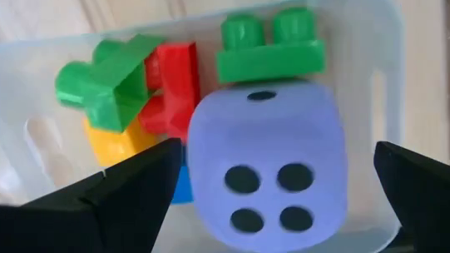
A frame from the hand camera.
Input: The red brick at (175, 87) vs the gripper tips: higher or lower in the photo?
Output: higher
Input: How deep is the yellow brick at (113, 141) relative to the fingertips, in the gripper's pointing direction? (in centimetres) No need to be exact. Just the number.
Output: 6
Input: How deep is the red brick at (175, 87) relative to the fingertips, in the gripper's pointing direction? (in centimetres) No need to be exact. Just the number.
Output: 6
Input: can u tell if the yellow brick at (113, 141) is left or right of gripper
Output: left
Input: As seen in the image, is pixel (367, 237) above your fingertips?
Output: no
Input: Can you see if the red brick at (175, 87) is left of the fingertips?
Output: yes
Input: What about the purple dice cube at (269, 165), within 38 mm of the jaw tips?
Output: yes
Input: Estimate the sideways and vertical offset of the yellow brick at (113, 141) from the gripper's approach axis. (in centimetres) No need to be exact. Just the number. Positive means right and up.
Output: (-10, -3)
